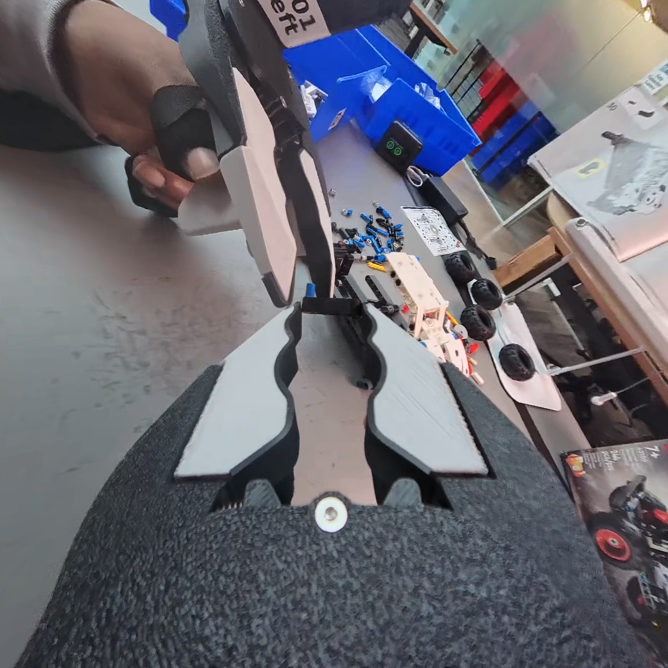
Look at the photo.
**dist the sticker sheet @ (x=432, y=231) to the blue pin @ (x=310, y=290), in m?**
0.434 metres.

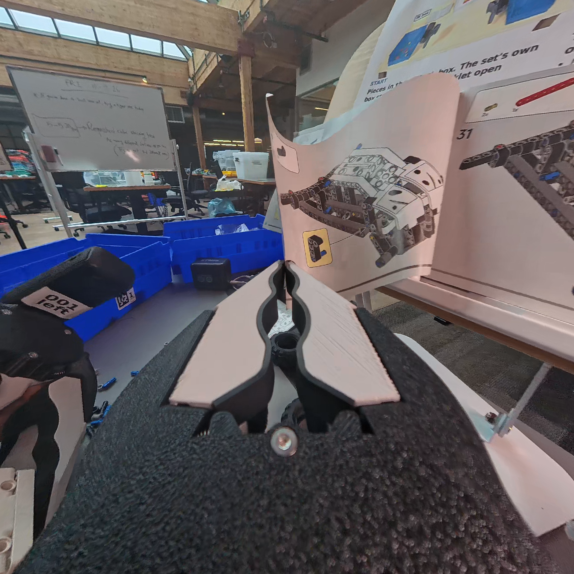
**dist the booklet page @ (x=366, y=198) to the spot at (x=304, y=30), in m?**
6.358 metres.

